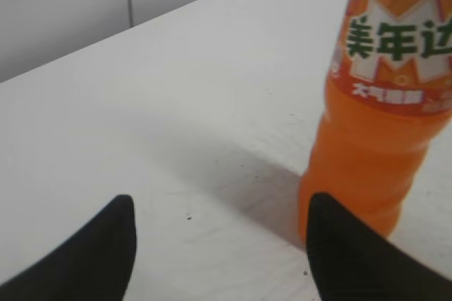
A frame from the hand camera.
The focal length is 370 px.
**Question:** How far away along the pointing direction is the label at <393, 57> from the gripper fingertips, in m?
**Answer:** About 0.04m.

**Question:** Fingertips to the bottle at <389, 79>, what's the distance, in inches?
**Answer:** About 3in.

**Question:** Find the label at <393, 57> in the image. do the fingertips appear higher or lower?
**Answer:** Lower.

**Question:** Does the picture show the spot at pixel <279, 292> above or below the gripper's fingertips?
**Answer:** Below.

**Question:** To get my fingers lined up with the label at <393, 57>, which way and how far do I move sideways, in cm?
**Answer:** Right: 7cm.

